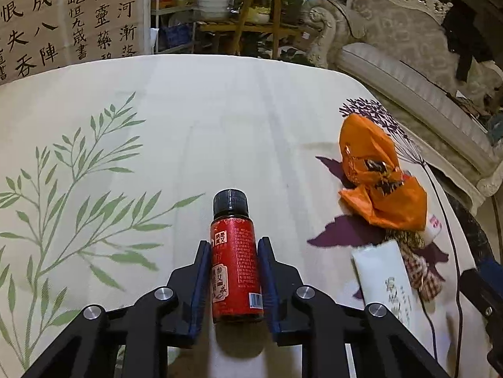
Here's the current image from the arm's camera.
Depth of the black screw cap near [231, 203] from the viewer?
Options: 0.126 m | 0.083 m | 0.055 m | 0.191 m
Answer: 0.126 m
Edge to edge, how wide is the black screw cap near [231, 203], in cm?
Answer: 1.8 cm.
